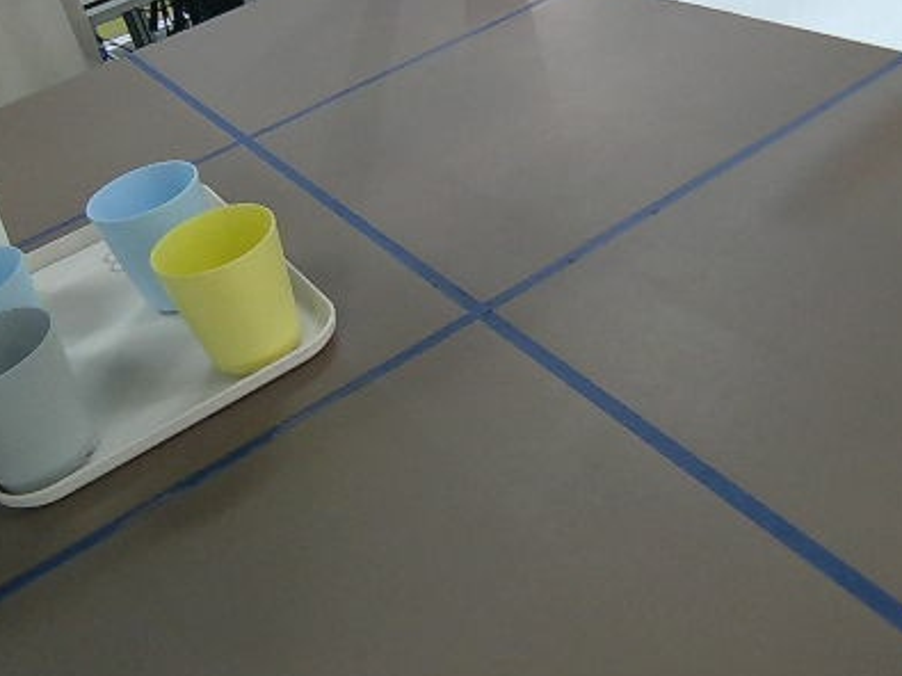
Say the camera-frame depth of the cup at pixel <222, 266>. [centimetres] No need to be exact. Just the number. 59
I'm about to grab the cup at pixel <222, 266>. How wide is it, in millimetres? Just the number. 65
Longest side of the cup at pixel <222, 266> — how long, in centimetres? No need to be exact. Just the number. 10
